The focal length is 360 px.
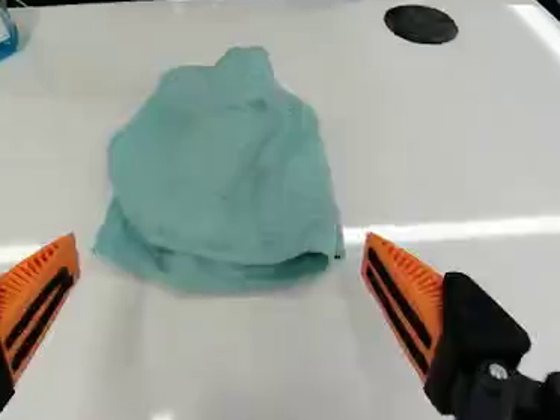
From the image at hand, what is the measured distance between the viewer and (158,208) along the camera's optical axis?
272mm

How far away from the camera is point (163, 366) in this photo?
0.792 feet

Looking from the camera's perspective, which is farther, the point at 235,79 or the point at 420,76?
the point at 420,76

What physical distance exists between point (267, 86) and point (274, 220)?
0.392ft

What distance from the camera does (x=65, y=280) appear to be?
0.528ft

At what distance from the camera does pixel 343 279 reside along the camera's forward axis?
293 mm

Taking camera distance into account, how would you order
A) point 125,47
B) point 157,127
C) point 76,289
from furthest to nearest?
point 125,47, point 157,127, point 76,289

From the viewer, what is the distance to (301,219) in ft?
0.928

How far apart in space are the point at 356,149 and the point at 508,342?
0.839 ft

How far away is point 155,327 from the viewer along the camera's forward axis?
0.828 feet

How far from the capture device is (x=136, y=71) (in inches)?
14.99

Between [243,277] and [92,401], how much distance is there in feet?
0.413

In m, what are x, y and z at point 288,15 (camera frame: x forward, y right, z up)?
(0.468, 0.012, 0.263)

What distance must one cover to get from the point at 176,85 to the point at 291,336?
9.68 inches

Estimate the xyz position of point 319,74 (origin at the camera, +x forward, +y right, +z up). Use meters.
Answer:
(0.413, 0.046, 0.157)

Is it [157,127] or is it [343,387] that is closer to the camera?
[343,387]

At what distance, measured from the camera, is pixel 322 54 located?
17.00 inches

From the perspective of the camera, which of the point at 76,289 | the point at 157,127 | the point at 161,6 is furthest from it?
the point at 161,6

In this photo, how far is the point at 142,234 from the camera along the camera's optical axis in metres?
0.267

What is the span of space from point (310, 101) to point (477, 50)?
23.5 centimetres

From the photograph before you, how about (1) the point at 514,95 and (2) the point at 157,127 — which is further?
(1) the point at 514,95

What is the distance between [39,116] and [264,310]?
297 millimetres

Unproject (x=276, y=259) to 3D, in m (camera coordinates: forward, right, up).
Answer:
(0.271, -0.004, -0.035)
